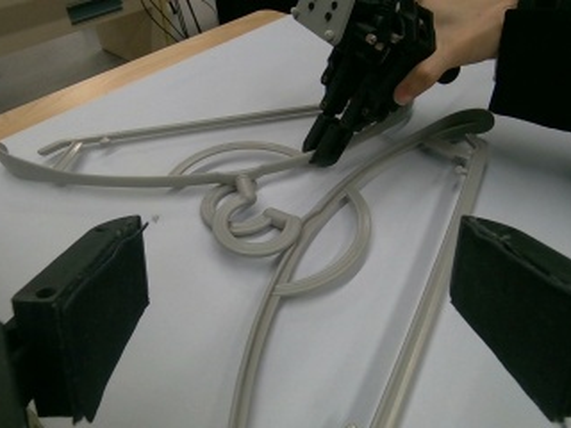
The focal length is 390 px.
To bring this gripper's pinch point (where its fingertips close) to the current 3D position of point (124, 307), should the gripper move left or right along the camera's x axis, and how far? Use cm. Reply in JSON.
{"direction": "left", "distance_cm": 3.8}

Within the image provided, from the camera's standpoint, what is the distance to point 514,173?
34.9 centimetres

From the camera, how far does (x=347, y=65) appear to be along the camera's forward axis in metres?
0.31

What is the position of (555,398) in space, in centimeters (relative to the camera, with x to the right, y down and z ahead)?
(4.8, 3.3, 7.3)

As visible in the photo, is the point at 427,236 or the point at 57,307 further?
the point at 427,236

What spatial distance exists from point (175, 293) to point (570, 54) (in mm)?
326

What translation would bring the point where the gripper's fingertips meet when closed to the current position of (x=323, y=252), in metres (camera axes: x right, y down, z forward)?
(0.025, 0.021, 0.168)

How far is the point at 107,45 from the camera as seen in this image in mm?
1824

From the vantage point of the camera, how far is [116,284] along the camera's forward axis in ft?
0.26

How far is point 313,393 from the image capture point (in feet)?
0.69

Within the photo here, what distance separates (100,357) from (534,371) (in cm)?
8.4

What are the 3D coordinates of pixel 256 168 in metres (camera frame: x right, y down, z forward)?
(-0.026, -0.039, 0.329)

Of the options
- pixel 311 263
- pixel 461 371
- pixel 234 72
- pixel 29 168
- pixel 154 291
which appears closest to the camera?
pixel 461 371

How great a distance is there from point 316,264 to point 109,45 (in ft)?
6.48

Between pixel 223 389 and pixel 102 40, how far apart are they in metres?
2.07

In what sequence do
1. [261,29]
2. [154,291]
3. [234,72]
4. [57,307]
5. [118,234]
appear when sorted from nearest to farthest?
[57,307], [118,234], [154,291], [234,72], [261,29]

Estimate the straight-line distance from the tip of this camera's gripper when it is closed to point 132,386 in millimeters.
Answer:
156

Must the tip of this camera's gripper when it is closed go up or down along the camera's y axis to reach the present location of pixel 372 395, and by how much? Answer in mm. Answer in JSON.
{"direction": "down", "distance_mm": 92}

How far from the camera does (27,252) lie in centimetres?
26.9

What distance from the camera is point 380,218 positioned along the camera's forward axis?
307mm

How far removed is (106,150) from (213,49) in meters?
0.25

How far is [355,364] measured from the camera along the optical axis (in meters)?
0.22

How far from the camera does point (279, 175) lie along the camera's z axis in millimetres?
340

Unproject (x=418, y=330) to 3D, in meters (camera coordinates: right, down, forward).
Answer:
(0.077, 0.068, 0.232)

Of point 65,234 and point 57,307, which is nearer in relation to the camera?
point 57,307

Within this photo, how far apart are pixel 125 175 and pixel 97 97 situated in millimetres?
189

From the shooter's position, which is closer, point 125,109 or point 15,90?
point 125,109
